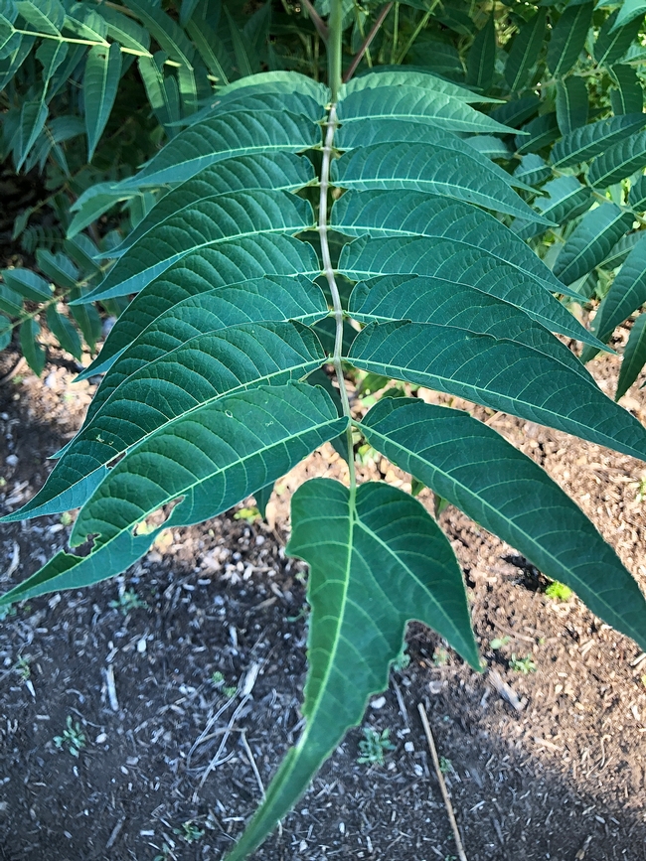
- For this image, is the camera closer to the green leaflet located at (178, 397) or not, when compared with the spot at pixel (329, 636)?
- Nope
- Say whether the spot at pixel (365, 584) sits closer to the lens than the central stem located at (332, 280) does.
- Yep
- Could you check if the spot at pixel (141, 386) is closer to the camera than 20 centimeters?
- Nope
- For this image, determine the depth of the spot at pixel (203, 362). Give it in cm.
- 30.7 centimeters
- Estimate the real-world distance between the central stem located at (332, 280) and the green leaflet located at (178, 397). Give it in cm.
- 9.2 centimeters
